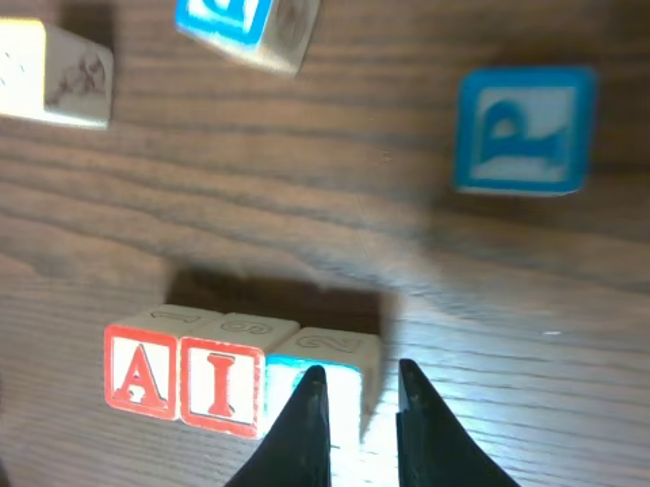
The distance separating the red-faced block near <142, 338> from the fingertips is 84 millimeters.
